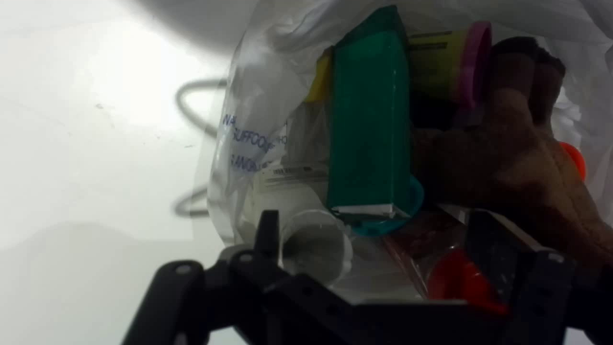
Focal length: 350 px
camera range to the white hollow cylinder near (314,239):
16.9cm
point (92,205) distance from viewpoint:
24.9cm
estimated 3D distance, point (318,131) to the white hollow cylinder near (314,239):
10.0cm
